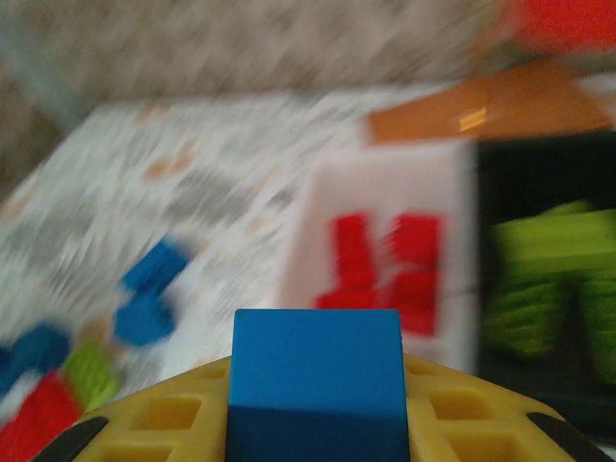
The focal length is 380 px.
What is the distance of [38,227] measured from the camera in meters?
0.52

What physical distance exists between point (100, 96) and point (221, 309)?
586mm

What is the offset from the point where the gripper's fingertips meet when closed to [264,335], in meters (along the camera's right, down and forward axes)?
(-0.010, -0.016, -0.022)

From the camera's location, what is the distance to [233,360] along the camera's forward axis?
0.228 ft

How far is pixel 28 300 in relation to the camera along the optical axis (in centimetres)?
42.8

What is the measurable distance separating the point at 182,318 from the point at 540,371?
0.29 metres

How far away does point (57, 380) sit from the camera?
0.32 m

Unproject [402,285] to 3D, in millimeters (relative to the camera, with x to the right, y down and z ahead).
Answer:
(62, 37, 255)

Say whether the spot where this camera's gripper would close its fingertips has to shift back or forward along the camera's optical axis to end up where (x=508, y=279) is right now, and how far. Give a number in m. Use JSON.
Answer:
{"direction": "forward", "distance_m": 0.155}

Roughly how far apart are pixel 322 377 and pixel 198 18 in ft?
1.83

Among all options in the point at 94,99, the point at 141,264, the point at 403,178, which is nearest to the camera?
the point at 403,178

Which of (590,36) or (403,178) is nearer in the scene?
(590,36)

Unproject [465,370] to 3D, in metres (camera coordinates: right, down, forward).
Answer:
(0.082, 0.074, 0.198)

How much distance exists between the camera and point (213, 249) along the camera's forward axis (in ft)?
1.28

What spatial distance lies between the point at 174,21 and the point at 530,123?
1.543ft

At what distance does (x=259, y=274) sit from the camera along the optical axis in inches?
13.86

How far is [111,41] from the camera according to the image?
58.6cm

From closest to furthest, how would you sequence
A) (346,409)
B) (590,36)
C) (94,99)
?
(346,409) < (590,36) < (94,99)

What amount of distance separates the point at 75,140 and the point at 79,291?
14.86 inches

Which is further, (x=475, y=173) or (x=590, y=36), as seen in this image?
(x=475, y=173)

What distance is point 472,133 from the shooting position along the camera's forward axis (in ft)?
1.18

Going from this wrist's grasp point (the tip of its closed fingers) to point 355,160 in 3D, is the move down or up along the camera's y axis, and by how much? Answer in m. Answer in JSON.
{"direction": "up", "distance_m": 0.091}

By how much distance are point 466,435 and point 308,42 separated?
1.647 ft

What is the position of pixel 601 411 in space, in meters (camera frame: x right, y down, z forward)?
(0.142, 0.088, 0.182)

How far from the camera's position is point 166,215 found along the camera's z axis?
1.478ft

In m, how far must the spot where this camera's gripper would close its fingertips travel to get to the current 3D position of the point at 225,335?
0.25

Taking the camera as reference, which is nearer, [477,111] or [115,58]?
[477,111]
